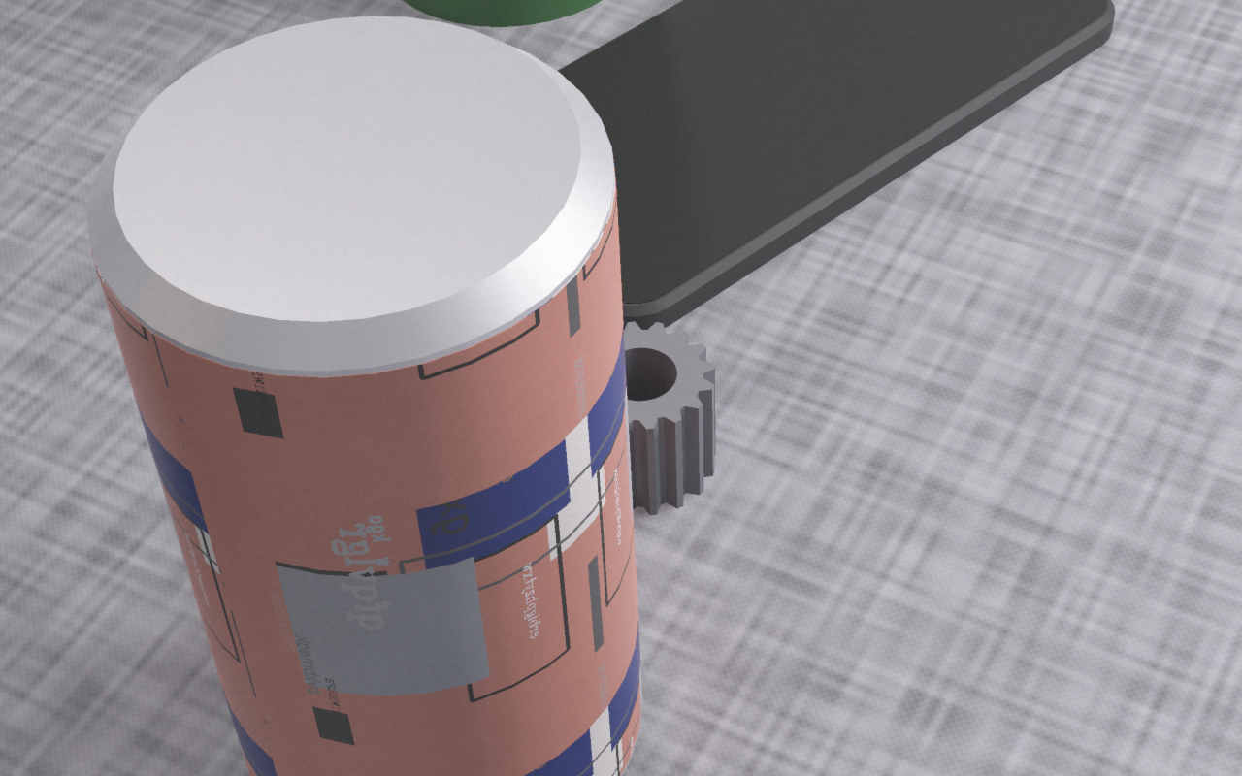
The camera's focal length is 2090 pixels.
Quick one: depth of the spot at pixel [1181, 700]?
Around 34.5cm.
Measure the can at pixel [387, 396] to the spot at pixel [191, 184], straight line.
Around 3.9cm.
From the camera's viewpoint, is the spot at pixel [191, 184] closer in than the spot at pixel [648, 715]? Answer yes or no.
Yes.
Find the distance between the can at pixel [387, 396] and the camera.
Around 24.4cm.
